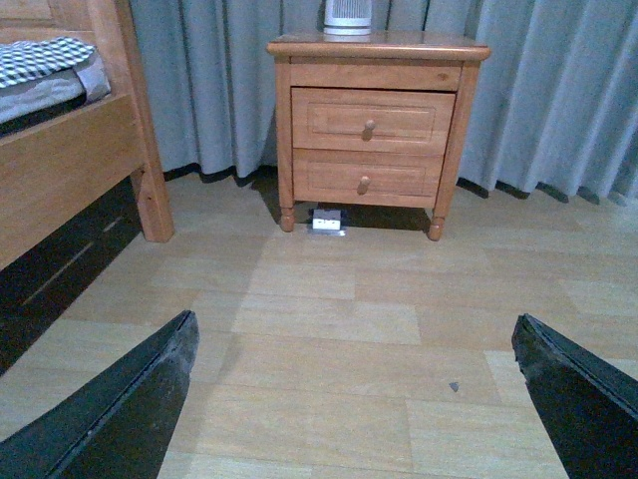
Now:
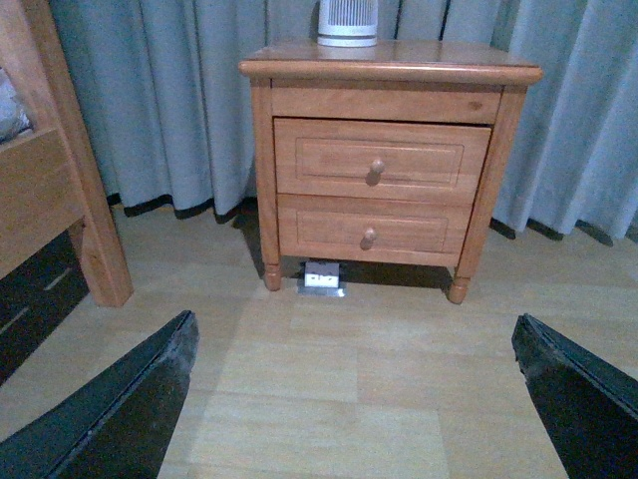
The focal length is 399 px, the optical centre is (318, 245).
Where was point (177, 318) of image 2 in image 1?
on the gripper
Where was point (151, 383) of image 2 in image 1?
on the gripper
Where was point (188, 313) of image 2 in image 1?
on the gripper
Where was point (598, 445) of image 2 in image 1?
on the gripper
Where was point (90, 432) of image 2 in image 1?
on the gripper
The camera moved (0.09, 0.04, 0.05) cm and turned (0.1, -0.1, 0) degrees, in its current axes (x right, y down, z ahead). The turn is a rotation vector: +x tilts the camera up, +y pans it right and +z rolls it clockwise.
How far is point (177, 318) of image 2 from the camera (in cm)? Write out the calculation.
Same point in image 1: it moves with the camera, so can't triangulate
Estimated depth ≈ 9.4 cm
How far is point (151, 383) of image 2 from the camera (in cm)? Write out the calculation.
Same point in image 1: it moves with the camera, so can't triangulate
Estimated depth ≈ 7.8 cm
